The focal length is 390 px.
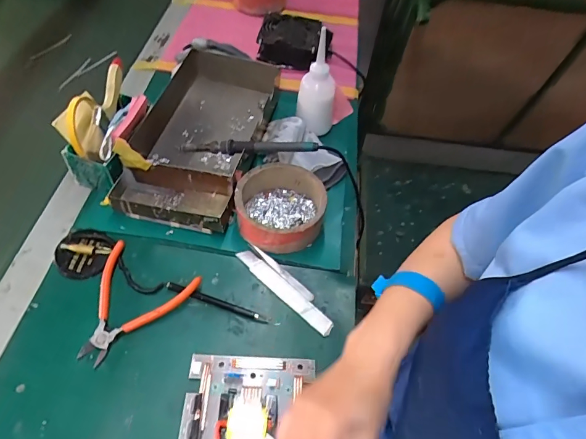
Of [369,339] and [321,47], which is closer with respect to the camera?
[369,339]

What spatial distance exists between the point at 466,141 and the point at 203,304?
4.025 ft

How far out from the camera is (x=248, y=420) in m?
0.381

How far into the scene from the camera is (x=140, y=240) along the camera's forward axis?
0.528 metres

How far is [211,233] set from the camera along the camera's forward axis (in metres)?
0.538

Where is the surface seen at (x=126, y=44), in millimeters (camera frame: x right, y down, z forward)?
(-332, -348, 786)

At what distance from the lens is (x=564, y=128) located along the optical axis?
1248 millimetres

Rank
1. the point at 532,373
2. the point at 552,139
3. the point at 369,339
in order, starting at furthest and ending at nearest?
1. the point at 552,139
2. the point at 369,339
3. the point at 532,373

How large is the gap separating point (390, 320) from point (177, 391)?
0.823 feet

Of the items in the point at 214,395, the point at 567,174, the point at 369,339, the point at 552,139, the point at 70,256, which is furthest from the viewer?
the point at 552,139

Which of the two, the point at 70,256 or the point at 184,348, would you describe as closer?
the point at 184,348

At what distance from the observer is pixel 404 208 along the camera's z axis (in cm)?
131.5

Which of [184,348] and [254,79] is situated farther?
[254,79]

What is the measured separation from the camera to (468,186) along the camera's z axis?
54.45 inches

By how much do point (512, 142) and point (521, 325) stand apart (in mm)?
1242

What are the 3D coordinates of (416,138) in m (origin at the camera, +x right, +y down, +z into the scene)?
(0.422, -0.278, 1.355)

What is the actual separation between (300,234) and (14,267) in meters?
0.361

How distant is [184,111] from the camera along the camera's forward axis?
0.650m

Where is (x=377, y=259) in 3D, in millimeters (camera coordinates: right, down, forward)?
(248, 119, 1163)

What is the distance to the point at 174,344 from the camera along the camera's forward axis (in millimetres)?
456

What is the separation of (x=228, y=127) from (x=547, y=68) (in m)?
1.246

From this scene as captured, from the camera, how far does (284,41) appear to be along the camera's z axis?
0.747 m

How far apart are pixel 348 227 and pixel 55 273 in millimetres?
389
